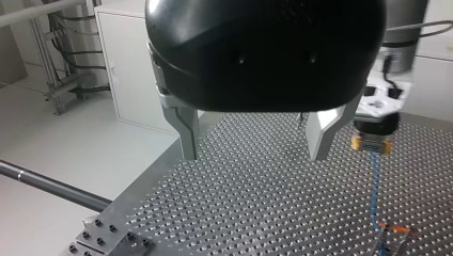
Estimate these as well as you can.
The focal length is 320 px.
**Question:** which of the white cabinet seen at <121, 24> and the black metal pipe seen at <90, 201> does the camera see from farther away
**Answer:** The white cabinet

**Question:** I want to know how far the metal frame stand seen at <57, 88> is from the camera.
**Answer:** 220.9 cm

